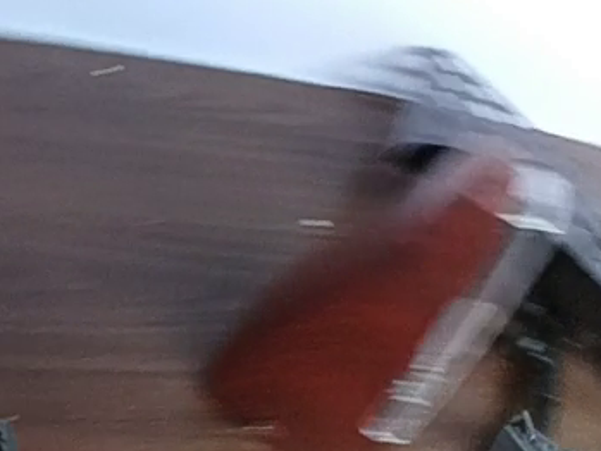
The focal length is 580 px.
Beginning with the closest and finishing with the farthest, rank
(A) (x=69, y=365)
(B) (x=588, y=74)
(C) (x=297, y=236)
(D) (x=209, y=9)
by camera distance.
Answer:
(A) (x=69, y=365)
(C) (x=297, y=236)
(D) (x=209, y=9)
(B) (x=588, y=74)

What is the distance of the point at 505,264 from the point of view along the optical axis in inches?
7.99

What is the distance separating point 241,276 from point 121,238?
0.270 ft

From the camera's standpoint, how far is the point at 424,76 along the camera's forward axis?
0.55 metres

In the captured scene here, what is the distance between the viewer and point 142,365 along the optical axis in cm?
31.2

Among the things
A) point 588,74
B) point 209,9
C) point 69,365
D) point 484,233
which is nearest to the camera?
point 484,233

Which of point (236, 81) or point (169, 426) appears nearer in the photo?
point (169, 426)

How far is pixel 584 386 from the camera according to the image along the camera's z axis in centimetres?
43.7

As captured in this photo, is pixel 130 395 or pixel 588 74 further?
pixel 588 74

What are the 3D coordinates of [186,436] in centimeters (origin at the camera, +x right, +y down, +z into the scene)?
(-6.0, 11.5, 29.7)

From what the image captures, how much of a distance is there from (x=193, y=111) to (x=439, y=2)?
261 millimetres

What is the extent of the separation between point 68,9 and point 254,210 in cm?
24.3

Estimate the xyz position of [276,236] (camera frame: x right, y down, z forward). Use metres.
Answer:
(-0.017, 0.008, 0.412)

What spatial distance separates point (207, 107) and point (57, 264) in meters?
0.20

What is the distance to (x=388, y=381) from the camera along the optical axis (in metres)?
0.25

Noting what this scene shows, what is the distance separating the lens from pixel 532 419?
382 millimetres

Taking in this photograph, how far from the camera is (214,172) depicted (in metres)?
0.43

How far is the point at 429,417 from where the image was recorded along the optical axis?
0.36 meters

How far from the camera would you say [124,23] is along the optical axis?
0.47 meters

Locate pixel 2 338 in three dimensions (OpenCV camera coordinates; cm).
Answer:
(-16.2, 6.5, 28.6)

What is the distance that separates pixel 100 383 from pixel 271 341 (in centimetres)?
10.1

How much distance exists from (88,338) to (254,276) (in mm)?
119

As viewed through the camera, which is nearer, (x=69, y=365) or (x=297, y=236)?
(x=69, y=365)
